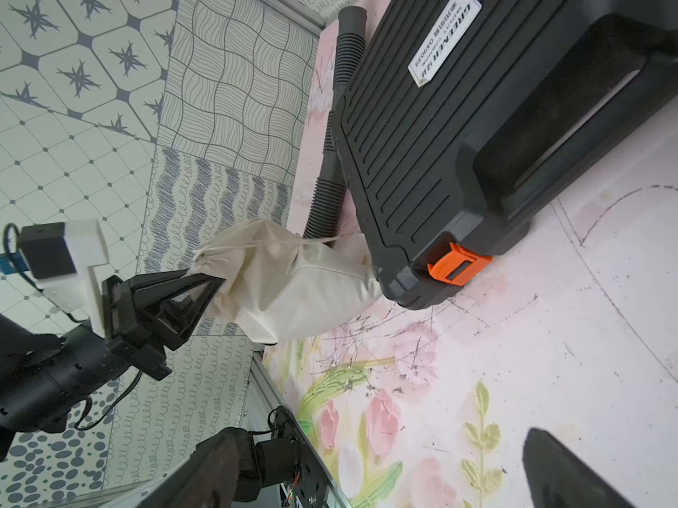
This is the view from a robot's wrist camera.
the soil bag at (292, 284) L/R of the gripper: left
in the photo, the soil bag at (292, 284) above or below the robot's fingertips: above
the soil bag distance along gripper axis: 26.0 cm
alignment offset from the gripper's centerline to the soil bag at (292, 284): 10.3 cm left, 8.8 cm down
